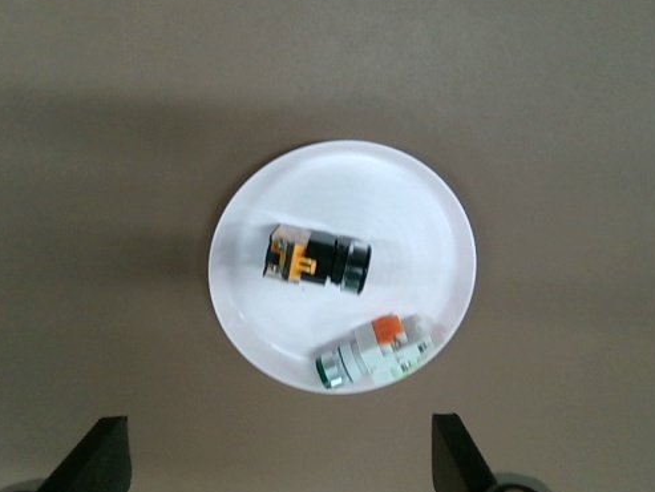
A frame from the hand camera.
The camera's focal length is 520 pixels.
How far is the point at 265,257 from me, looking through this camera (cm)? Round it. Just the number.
36
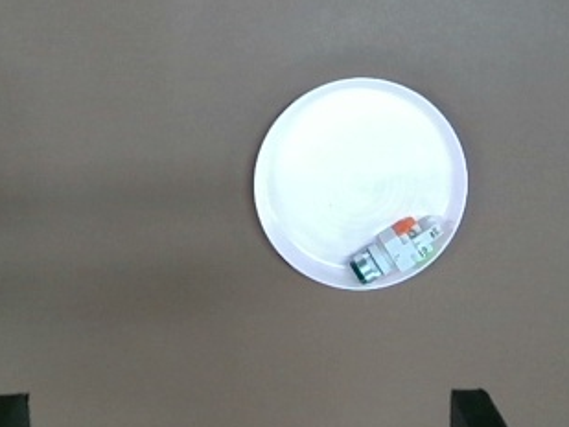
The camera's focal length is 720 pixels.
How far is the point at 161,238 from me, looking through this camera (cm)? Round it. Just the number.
64
